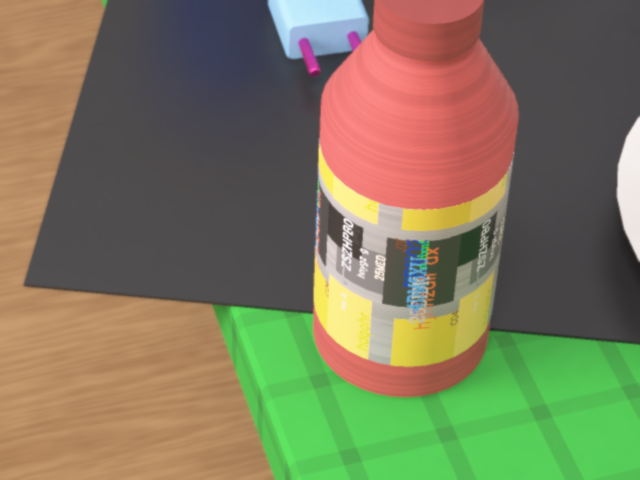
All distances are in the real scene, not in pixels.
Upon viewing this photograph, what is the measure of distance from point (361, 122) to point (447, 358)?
0.095 m

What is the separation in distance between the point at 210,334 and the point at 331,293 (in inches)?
48.71

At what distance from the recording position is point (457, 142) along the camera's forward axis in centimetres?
51.6

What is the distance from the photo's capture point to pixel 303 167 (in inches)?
25.97

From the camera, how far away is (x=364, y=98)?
0.519 meters

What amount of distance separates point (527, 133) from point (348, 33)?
0.259ft

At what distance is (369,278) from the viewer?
552 millimetres

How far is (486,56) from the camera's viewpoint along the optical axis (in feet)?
1.718

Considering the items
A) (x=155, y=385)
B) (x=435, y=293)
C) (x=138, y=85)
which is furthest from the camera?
(x=155, y=385)

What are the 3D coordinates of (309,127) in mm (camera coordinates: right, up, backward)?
(-4, 41, -675)

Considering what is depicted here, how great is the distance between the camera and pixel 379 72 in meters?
0.515

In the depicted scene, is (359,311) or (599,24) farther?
(599,24)

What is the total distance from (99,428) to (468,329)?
3.863 feet

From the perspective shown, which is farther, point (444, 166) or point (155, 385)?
point (155, 385)

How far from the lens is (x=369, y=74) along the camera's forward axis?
1.697 feet

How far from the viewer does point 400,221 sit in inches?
20.91

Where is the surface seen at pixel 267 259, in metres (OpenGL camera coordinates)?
(-0.018, -0.007, -0.627)
